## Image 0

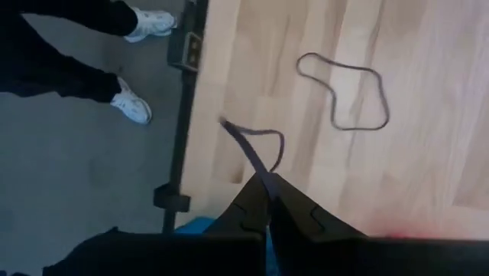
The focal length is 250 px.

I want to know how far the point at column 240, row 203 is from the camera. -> About 7.5cm.
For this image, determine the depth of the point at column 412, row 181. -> About 32.7cm.
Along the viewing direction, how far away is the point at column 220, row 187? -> About 36.9cm.
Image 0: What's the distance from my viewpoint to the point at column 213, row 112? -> About 35.9cm.
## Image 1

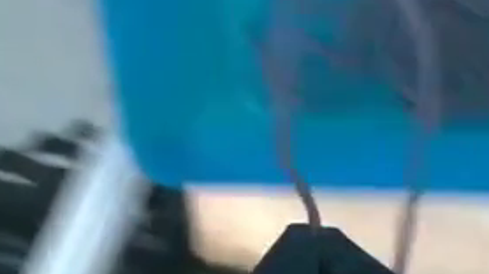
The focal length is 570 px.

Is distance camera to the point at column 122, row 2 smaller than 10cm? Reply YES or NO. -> NO.
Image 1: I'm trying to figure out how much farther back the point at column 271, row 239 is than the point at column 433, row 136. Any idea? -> About 5.8cm.
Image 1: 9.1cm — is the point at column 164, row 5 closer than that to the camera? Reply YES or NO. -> NO.
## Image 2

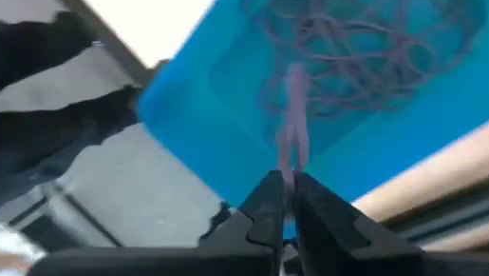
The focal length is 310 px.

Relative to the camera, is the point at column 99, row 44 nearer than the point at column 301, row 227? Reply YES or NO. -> NO.
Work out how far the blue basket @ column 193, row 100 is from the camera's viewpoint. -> About 23.3cm.
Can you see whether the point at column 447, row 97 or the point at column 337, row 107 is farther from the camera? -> The point at column 337, row 107.
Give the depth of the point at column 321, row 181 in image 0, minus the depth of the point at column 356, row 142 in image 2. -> 13.7cm.
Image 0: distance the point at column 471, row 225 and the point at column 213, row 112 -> About 37.7cm.
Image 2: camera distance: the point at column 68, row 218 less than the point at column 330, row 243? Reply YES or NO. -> NO.
